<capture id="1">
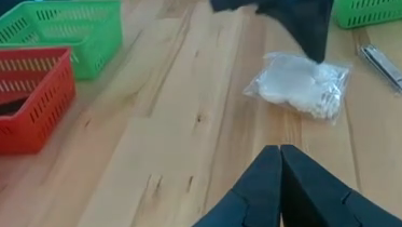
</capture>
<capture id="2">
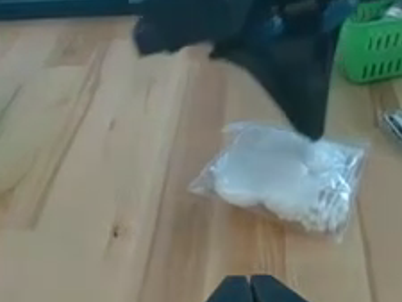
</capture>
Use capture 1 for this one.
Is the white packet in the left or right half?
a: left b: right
b: right
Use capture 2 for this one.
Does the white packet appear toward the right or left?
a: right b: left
a: right
